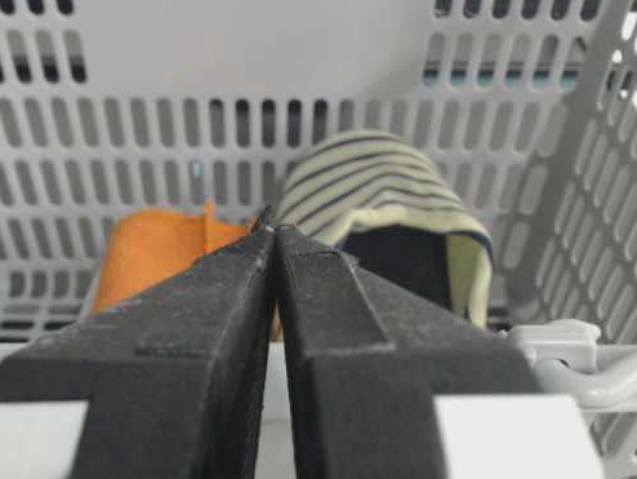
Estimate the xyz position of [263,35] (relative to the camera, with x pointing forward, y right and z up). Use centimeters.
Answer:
(46.9, -3.2, 11.7)

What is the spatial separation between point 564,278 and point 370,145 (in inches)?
6.25

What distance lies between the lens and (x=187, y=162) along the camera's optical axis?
526mm

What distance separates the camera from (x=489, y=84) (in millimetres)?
504

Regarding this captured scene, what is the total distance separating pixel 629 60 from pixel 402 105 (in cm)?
13.7

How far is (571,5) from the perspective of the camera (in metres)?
0.471

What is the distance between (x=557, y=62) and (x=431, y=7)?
0.092 m

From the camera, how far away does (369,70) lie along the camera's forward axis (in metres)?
0.488

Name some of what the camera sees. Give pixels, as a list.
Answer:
- slipper (378, 196)

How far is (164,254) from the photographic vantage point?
439 millimetres

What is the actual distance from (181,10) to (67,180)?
14.7 centimetres

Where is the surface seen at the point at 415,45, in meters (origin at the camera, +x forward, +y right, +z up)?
(0.477, 0.057, 0.113)

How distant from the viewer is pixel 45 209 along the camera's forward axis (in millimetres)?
545

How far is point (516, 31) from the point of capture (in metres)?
0.477

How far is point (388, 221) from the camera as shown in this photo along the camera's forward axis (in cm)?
40.0
